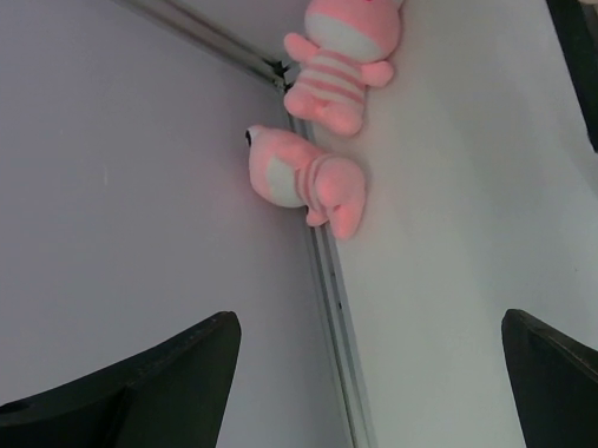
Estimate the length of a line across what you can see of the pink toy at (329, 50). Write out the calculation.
True size ≈ 12.5 cm
Edge pixels: (284, 42), (385, 60)
Size in pixels = √((385 - 284)² + (60 - 42)²) = 103 px
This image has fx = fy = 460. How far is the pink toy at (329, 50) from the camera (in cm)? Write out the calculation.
Distance from the camera = focal length · true size / size in pixels = 460 · 12.5 / 103 = 55.8 cm
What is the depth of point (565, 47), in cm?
21.9
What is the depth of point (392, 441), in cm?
53.8
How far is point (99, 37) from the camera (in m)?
0.482
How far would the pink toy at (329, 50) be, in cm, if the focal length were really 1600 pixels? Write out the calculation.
Distance from the camera = focal length · true size / size in pixels = 1600 · 12.5 / 103 = 194.2 cm
